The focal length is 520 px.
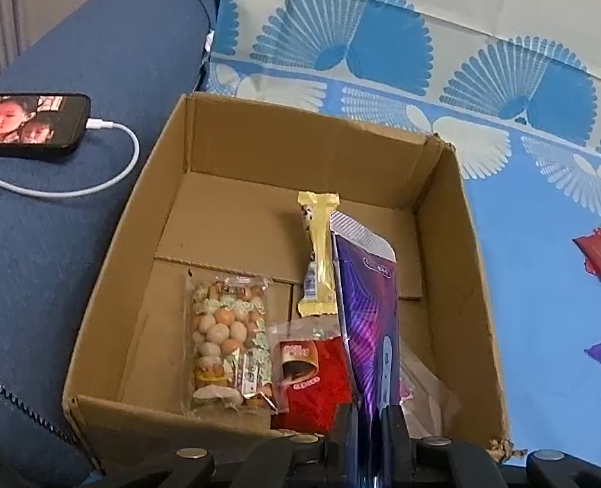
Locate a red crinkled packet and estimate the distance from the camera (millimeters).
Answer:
(309, 382), 382 millimeters

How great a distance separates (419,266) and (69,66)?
41.0cm

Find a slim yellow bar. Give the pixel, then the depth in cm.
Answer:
[316,257], 47.1 cm

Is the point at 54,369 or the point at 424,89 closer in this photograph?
the point at 54,369

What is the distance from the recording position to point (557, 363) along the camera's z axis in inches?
19.25

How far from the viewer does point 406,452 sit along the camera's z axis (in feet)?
0.333

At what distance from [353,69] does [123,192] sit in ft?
1.514

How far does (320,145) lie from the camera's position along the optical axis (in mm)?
525

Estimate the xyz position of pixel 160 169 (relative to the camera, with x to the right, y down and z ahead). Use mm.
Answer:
(-126, -67, 448)

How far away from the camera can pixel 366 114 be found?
2.433ft

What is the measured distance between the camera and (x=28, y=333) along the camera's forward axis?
0.299m

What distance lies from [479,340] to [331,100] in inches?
19.00

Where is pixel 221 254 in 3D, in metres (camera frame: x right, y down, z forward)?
(-0.076, 0.009, 0.489)

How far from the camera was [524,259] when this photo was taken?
0.590 meters

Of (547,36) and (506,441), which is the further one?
(547,36)

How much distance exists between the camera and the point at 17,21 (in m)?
0.888

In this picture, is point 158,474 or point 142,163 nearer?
point 158,474

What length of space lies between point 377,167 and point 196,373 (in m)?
0.287

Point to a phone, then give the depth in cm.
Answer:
(0, 125), 35.7 cm

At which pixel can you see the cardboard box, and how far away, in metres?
(274,216), 0.534 metres

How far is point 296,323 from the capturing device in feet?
1.454
